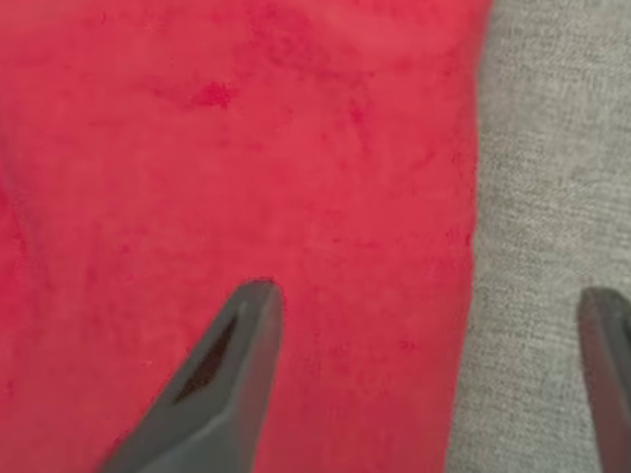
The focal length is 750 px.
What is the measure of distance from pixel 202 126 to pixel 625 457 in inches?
3.80

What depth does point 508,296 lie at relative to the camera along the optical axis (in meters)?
0.161

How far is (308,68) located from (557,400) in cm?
8.6

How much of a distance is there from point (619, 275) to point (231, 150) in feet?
0.280

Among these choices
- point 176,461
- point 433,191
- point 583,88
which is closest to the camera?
point 176,461

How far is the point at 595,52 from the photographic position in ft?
0.534

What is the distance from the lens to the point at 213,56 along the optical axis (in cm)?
14.5

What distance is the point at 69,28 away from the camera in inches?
5.91

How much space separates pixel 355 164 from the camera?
0.139 meters

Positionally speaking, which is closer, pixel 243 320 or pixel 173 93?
pixel 243 320

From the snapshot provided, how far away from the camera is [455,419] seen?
16.1 centimetres

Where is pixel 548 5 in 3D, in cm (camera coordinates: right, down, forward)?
(5.4, -5.4, 16.8)

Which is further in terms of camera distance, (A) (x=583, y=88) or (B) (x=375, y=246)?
(A) (x=583, y=88)

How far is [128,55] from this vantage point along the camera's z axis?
148mm

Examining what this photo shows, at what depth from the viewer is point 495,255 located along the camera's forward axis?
0.533 ft

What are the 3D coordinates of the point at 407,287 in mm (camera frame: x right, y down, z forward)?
(17, 10, 139)

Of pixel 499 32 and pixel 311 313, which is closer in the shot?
pixel 311 313

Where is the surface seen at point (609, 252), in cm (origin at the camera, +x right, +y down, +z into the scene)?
(6.3, 0.3, 15.6)

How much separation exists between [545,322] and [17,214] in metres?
0.110

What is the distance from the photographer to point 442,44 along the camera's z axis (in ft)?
0.457

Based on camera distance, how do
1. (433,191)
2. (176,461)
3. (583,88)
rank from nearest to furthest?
(176,461) < (433,191) < (583,88)
